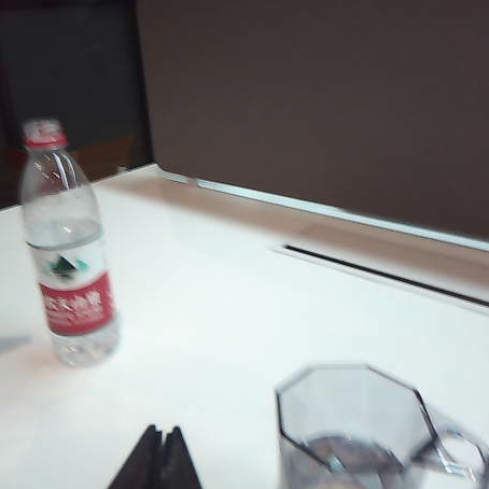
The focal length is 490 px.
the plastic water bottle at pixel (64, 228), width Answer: 0.061 meters, roughly.
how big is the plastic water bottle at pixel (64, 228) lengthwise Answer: Somewhere around 0.226 meters.
